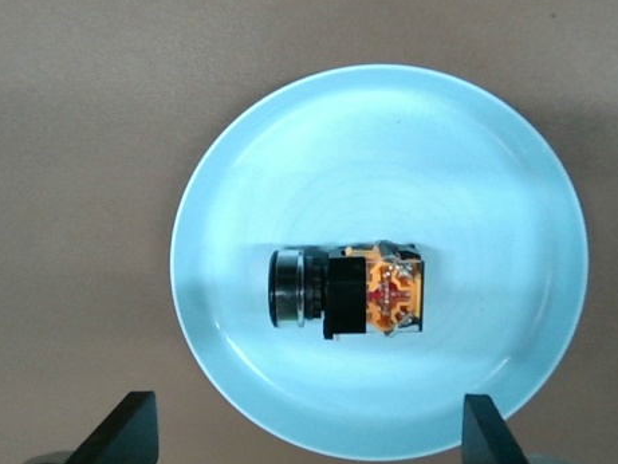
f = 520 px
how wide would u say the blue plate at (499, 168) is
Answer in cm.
18.5 cm.
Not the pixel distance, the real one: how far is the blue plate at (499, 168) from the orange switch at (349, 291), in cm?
8.6 cm.
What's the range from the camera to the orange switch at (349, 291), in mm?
222 mm.
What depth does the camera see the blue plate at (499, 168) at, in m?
0.231 m.
